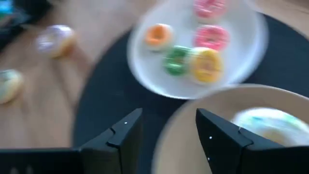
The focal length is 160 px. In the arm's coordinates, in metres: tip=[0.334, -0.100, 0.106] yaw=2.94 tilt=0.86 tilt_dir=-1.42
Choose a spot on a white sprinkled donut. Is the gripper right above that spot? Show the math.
White sprinkled donut: at (270, 123)
Spot straight below the gripper: (196, 135)
Offset right in the image ≈ 0.078 m
Offset up in the image ≈ 0.005 m
Image right, in the arm's axes = (cos(yaw), sin(yaw)) = (cos(2.94), sin(2.94)) = (-0.980, 0.200)
Image up, in the arm's axes = (-sin(yaw), cos(yaw)) = (-0.200, -0.980)
Move = offset right * image right + offset up * image up = 0.078 * (-0.980, 0.200) + 0.005 * (-0.200, -0.980) = (-0.077, 0.011) m
Target = tip + move = (0.334, -0.100) + (-0.077, 0.011) = (0.257, -0.089) m
Length of the move = sqrt((-0.077)^2 + 0.011^2) = 0.078 m
Lined up (within 0.02 m)? 0.078 >= 0.02, so no
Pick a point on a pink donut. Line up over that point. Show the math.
Pink donut: at (211, 37)
Spot straight below the gripper: (196, 135)
Offset right in the image ≈ 0.038 m
Offset up in the image ≈ 0.131 m
Image right, in the arm's axes = (cos(yaw), sin(yaw)) = (cos(2.94), sin(2.94)) = (-0.980, 0.200)
Image up, in the arm's axes = (-sin(yaw), cos(yaw)) = (-0.200, -0.980)
Move = offset right * image right + offset up * image up = 0.038 * (-0.980, 0.200) + 0.131 * (-0.200, -0.980) = (-0.063, -0.121) m
Target = tip + move = (0.334, -0.100) + (-0.063, -0.121) = (0.271, -0.221) m
Length of the move = sqrt((-0.063)^2 + (-0.121)^2) = 0.136 m
Lined up before moving (within 0.02 m)? 0.136 >= 0.02, so no
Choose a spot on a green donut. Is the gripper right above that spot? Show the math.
Green donut: at (8, 83)
Spot straight below the gripper: (196, 135)
Offset right in the image ≈ -0.412 m
Offset up in the image ≈ 0.131 m
Image right, in the arm's axes = (cos(yaw), sin(yaw)) = (cos(2.94), sin(2.94)) = (-0.980, 0.200)
Image up, in the arm's axes = (-sin(yaw), cos(yaw)) = (-0.200, -0.980)
Move = offset right * image right + offset up * image up = -0.412 * (-0.980, 0.200) + 0.131 * (-0.200, -0.980) = (0.378, -0.211) m
Target = tip + move = (0.334, -0.100) + (0.378, -0.211) = (0.712, -0.311) m
Length of the move = sqrt(0.378^2 + (-0.211)^2) = 0.433 m
Lined up (within 0.02 m)? 0.433 >= 0.02, so no
